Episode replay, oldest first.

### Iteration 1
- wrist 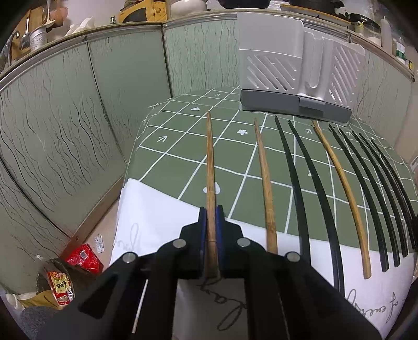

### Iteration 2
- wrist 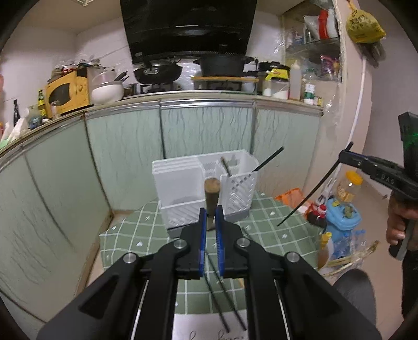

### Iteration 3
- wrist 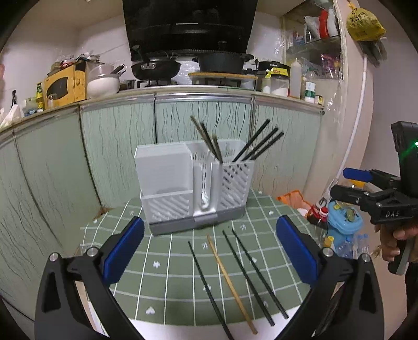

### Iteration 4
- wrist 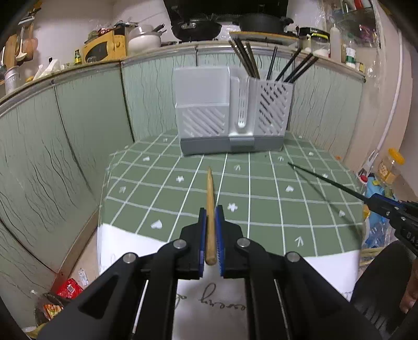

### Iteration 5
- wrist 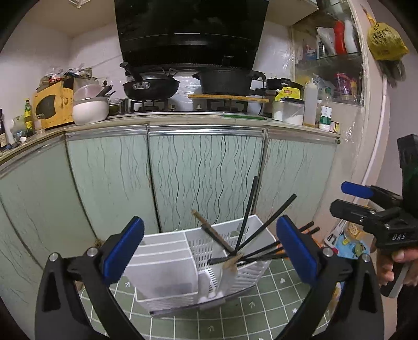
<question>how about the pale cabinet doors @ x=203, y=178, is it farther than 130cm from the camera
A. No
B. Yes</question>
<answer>A</answer>
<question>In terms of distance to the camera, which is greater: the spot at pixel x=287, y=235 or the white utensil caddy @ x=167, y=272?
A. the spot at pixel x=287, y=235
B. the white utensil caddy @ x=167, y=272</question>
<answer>B</answer>
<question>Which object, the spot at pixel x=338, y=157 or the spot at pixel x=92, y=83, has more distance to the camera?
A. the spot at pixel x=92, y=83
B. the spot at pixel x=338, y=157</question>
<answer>A</answer>
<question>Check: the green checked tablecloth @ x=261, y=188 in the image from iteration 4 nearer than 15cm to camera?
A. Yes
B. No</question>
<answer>B</answer>
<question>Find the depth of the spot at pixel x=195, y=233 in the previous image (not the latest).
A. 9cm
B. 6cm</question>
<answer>A</answer>
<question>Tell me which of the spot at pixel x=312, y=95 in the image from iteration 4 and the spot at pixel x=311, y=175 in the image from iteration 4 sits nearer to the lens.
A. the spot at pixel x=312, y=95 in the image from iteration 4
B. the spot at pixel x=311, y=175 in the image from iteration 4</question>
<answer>B</answer>
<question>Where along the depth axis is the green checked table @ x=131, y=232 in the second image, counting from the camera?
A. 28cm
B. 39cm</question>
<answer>B</answer>
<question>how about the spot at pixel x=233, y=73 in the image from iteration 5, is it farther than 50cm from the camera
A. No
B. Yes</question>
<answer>B</answer>
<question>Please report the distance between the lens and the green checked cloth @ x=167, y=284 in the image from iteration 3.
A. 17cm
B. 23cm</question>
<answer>B</answer>
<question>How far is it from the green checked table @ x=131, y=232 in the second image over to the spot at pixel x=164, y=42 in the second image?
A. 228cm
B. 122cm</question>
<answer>B</answer>
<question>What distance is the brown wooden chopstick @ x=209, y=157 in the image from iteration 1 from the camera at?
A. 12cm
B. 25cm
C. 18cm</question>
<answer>C</answer>
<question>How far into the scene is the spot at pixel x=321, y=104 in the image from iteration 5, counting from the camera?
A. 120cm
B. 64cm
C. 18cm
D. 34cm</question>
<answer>B</answer>
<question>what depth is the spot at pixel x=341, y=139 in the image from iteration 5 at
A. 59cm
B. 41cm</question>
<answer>A</answer>
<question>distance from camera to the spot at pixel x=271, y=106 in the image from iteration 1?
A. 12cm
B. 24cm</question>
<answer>B</answer>
